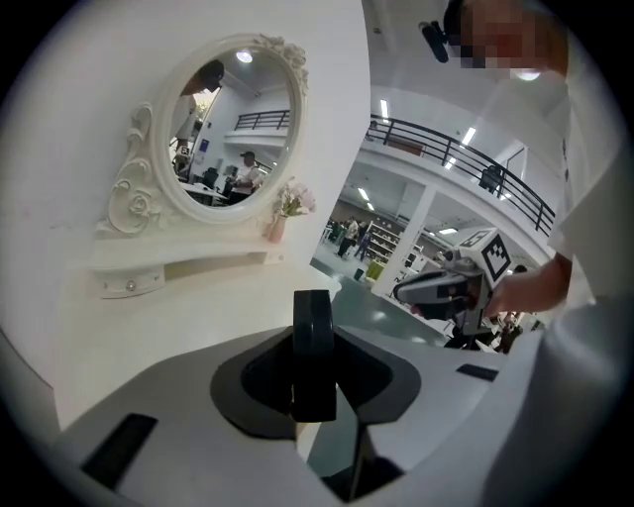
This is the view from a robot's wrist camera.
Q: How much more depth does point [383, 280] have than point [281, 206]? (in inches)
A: 87.5
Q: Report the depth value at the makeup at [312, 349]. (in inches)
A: 3.1
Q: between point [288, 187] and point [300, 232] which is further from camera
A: point [300, 232]
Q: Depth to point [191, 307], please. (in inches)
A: 11.4
